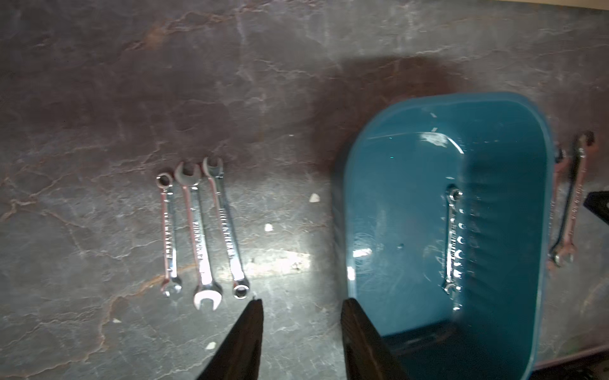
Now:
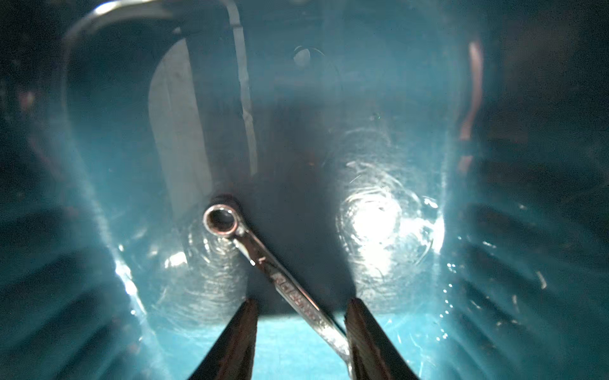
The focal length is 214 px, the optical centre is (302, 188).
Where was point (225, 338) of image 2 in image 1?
on the gripper
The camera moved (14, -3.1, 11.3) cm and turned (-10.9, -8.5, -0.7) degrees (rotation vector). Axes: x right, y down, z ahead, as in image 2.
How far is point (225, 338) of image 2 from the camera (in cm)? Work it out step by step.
Same point in image 1: it moves with the camera, so can't triangulate
Depth ≈ 7.0 cm
